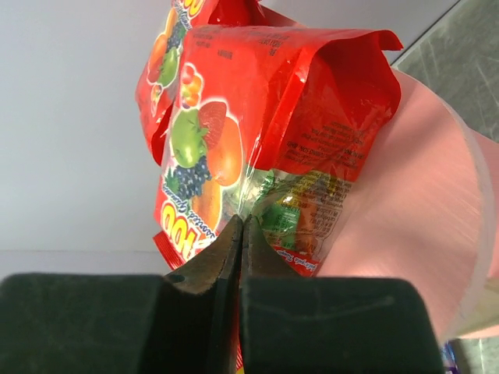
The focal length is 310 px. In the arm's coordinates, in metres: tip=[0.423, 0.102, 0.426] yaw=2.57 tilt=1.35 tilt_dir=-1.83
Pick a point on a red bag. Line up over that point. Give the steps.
Red bag: pixel (157, 89)
Where the gripper would land: (314, 232)
Gap right in the image ≈ -0.116 m
Gap up in the image ≈ 0.136 m
Image right, in the arm's axes = (cos(yaw), sin(yaw)) = (cos(2.57), sin(2.57)) = (-0.841, 0.541)
Image up, in the arm's axes = (-sin(yaw), cos(yaw)) = (-0.541, -0.841)
Move = gap right · image right + gap up · image up = -0.116 · (-0.841, 0.541) + 0.136 · (-0.541, -0.841) = (0.024, -0.177) m
New position = tip + move = (0.423, 0.102) + (0.024, -0.177) = (0.447, -0.075) m
Length of the move = √(0.024² + (-0.177)²) = 0.179 m
Lined up before moving (within 0.02 m)? 0.179 ≥ 0.02, so no
